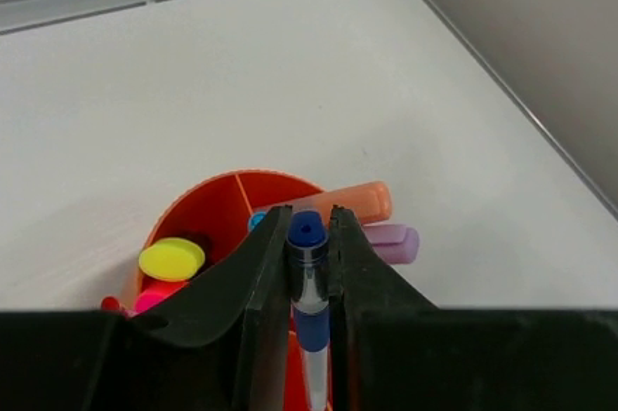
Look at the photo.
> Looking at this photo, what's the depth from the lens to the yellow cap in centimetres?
Approximately 26.2cm
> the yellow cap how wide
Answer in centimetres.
Approximately 2.1cm
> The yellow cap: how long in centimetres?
Approximately 3.0cm
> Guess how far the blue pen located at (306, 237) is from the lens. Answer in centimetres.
Approximately 12.8cm
